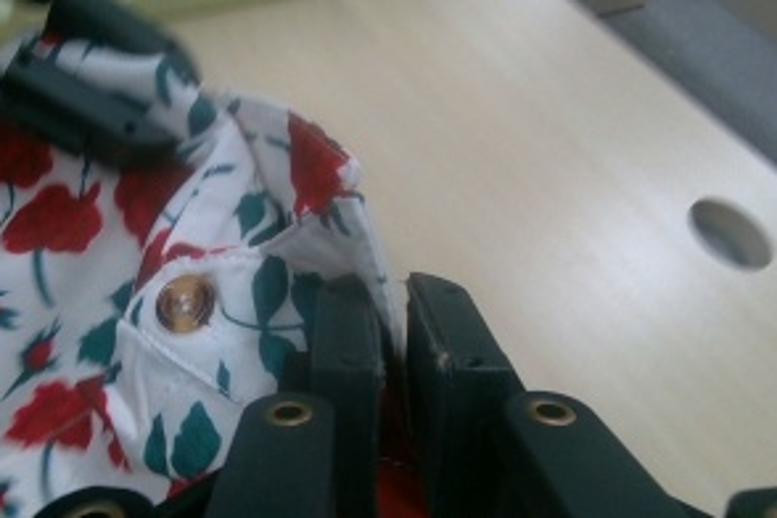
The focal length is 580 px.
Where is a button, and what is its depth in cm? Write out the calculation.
Location: (186, 305)
Endpoints: (164, 325), (207, 282)
Span in the image = √((207 − 164)² + (325 − 282)²) = 61 px
Real span ≈ 1.4 cm
Depth = focal length × real span / span in the image = 580 × 1.4 / 61 = 13.3 cm
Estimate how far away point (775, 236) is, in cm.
32.6
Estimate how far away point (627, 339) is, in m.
0.263
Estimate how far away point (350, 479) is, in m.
0.077
